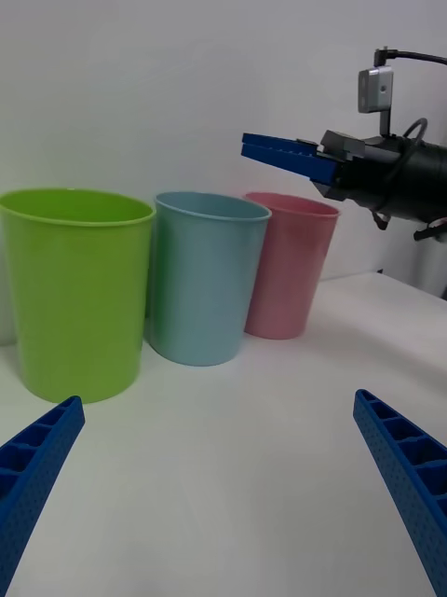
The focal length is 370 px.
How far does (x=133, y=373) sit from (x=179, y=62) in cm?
42.9

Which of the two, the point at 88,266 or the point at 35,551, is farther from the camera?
the point at 88,266

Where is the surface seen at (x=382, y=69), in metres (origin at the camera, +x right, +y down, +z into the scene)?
(0.139, -0.200, 0.314)

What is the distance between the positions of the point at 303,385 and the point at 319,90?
54.0 centimetres

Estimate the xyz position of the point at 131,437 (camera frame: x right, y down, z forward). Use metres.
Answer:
(-0.095, 0.144, 0.385)

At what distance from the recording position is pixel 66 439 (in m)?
0.13

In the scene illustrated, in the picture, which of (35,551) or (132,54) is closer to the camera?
(35,551)

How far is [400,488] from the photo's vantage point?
0.349ft

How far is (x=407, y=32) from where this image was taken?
750 mm

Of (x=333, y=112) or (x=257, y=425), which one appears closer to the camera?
(x=257, y=425)

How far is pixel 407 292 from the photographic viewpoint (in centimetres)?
91.5

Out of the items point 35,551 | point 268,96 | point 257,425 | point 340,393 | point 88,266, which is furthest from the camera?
point 268,96

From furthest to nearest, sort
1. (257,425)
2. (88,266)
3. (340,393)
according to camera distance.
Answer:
1. (340,393)
2. (257,425)
3. (88,266)

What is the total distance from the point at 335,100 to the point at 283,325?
45.8 centimetres

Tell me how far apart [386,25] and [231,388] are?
2.479 ft

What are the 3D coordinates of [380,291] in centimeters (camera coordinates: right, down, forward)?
(39.1, -2.2, 90.1)

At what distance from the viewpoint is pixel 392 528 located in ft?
1.07

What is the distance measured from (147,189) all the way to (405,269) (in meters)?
0.94

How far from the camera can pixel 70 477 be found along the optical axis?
13.07 inches

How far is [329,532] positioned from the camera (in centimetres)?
31.4

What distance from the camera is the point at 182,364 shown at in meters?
0.51

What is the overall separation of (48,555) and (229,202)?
467mm

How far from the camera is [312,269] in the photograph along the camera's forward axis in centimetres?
57.4
